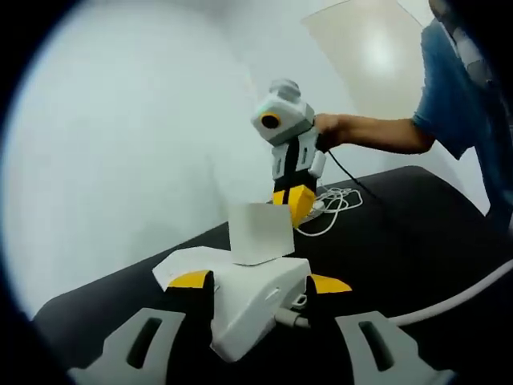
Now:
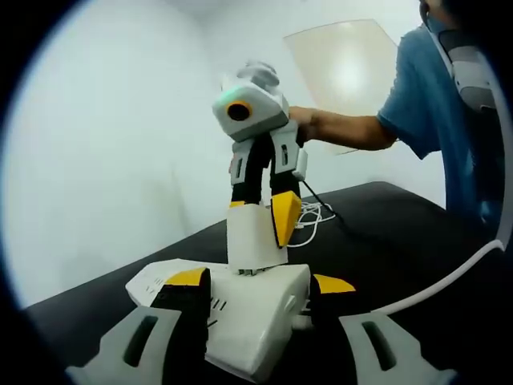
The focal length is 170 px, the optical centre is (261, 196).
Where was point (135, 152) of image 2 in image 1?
[168, 146]
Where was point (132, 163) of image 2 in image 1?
[166, 156]
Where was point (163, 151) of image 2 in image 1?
[197, 142]
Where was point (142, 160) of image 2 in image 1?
[176, 153]
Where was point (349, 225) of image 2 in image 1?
[371, 217]
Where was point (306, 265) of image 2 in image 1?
[306, 260]
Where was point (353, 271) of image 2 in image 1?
[357, 271]
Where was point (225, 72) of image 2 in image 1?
[252, 60]
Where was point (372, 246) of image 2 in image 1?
[386, 245]
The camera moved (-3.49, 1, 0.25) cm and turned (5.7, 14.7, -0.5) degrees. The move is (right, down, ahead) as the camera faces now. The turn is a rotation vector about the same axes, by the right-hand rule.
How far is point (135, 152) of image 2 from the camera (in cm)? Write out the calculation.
Same point in image 1: (168, 146)
Lens distortion: too large to triangulate
Depth by eye ≈ 42.0 cm
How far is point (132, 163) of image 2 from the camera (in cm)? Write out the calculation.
Same point in image 1: (166, 156)
Lens distortion: too large to triangulate
Depth by eye ≈ 41.2 cm
